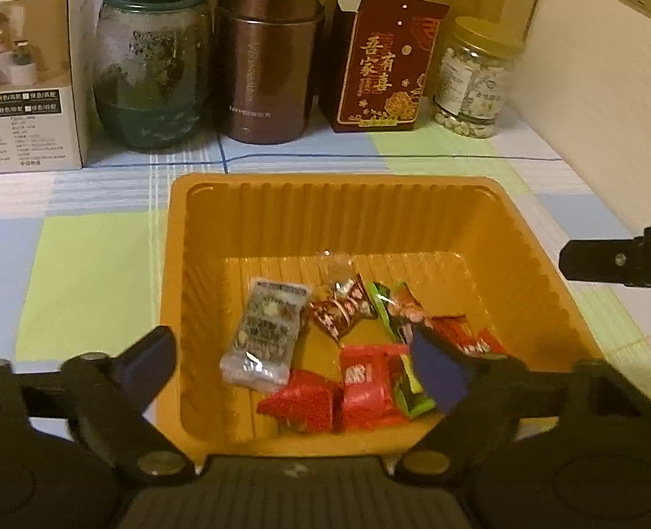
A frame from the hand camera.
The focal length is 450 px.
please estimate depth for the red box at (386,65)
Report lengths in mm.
454
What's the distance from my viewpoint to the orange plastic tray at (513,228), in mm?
340
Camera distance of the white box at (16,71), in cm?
29.5
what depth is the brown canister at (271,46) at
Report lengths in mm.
396
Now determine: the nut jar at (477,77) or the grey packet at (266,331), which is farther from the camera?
nut jar
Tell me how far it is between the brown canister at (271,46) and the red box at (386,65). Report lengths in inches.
5.2
